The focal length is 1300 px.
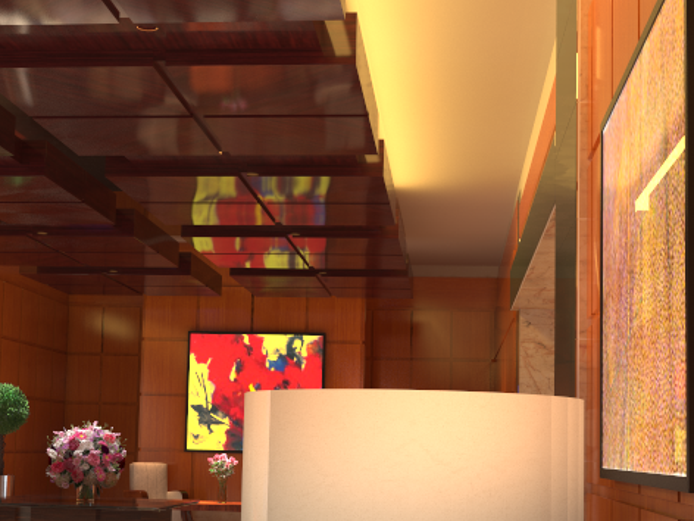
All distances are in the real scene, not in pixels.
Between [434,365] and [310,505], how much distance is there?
19578mm

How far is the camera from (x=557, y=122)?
307 inches

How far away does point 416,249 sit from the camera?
1928cm

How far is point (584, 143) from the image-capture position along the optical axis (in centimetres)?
661

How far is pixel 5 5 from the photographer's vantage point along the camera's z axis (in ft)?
20.4

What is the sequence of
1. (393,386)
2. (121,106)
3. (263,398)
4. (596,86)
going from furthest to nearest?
(393,386) > (121,106) > (596,86) > (263,398)

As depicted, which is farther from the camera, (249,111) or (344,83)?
(249,111)

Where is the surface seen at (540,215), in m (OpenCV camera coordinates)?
(1.36, -0.31, 9.25)

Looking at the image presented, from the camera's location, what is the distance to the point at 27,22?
6463 millimetres

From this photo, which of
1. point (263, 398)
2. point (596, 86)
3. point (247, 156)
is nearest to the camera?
point (263, 398)

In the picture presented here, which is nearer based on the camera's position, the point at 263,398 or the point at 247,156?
the point at 263,398

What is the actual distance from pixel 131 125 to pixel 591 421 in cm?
383

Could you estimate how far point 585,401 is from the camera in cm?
642

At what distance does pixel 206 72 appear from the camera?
7.28 meters

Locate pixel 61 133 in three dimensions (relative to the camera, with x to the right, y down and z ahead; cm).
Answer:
(-192, -85, 873)

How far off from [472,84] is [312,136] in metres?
2.41

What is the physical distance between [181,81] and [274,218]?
4570 millimetres

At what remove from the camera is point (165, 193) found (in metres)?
10.7

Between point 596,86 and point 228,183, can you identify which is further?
point 228,183

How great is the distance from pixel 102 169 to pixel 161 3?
8116mm

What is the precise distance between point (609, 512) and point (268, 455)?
4.47 m

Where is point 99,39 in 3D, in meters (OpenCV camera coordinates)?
(-1.33, -1.19, 7.01)

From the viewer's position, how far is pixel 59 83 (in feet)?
24.7
